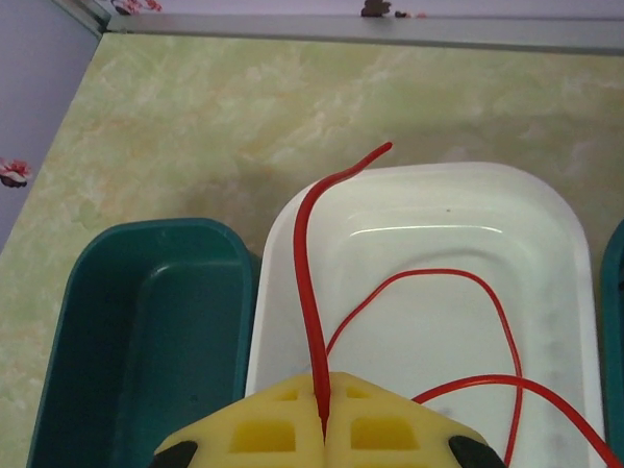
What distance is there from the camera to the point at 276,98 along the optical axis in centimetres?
35.5

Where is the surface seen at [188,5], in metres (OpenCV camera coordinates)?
(-0.138, -0.253, 0.448)

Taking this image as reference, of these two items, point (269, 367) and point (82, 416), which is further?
point (82, 416)

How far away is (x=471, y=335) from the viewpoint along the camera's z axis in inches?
9.39

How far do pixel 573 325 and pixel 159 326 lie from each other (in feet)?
0.956

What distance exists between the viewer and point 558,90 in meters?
0.259

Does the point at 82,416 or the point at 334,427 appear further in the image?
the point at 82,416

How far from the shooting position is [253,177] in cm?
34.2

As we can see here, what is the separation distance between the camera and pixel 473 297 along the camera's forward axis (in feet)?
0.798

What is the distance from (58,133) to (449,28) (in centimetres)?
44.3

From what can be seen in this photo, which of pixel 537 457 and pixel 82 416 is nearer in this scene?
pixel 537 457

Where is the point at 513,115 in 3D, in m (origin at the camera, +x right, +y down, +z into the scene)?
(0.133, -0.079, 0.267)

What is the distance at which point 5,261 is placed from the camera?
0.457 metres

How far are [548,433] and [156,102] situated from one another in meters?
0.428

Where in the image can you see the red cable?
[309,298]

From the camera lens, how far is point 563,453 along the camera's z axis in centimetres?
18.8

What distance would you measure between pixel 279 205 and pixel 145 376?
0.580 feet

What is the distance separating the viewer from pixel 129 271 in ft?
1.097
